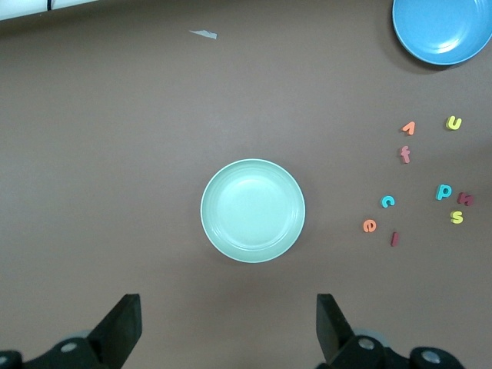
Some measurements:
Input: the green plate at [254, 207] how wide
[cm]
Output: approx. 19.6 centimeters
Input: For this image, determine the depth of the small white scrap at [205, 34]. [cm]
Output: approx. 57.1 centimeters
